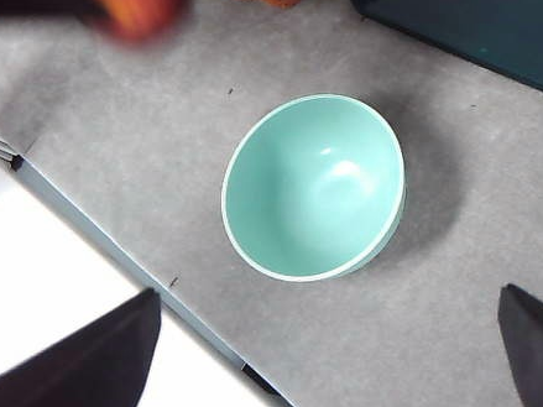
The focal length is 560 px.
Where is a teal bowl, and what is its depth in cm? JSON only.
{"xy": [313, 193], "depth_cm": 39.3}
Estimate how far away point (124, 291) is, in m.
0.427
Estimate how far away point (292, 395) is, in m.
0.352
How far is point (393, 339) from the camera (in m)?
0.341
